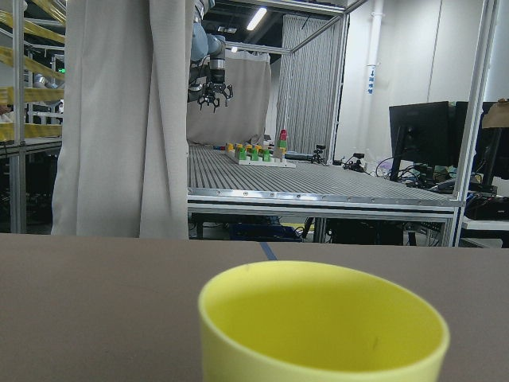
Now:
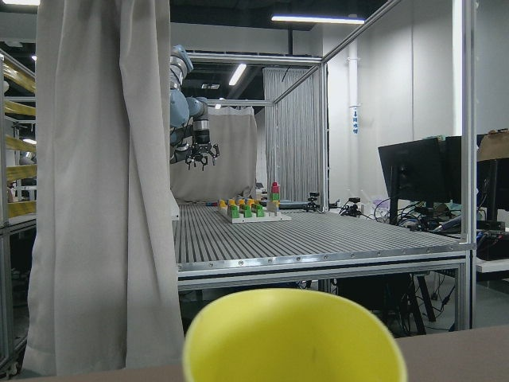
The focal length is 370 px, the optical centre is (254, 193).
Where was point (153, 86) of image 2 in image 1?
[180, 14]
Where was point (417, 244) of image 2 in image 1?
[410, 196]
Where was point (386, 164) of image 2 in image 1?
[394, 124]
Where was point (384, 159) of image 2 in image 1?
[393, 119]
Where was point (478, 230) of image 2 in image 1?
[470, 191]
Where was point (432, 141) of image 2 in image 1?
[442, 104]
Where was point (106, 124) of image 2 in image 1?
[132, 48]
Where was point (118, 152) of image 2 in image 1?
[142, 76]
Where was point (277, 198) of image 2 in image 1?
[284, 146]
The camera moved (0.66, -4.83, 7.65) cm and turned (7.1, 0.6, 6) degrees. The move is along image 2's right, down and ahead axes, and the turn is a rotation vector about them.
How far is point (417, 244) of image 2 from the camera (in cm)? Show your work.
In image 1: (410, 196)
Lens distortion: small
Corrected for the turn = (410, 196) rotated by (-7.1, -0.6, -6) degrees = (408, 226)
Shift in y = 226 − 244 = -18 px
Pixels from centre = 226 − 193 = 33 px
Depth = (focal length × move down − pixels from centre × move ahead) / shift = (370 × (-4.83) − 33 × 7.65) / (-18) = (-1787.1 − 252.45) / (-18) = -2039.55 / (-18) = 113.3 cm
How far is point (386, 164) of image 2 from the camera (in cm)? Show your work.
In image 1: (394, 124)
Lens distortion: small
Corrected for the turn = (394, 124) rotated by (-7.1, -0.6, -6) degrees = (382, 157)
Shift in y = 157 − 164 = -7 px, too small to triangulate
Depth ≈ 213.0 cm
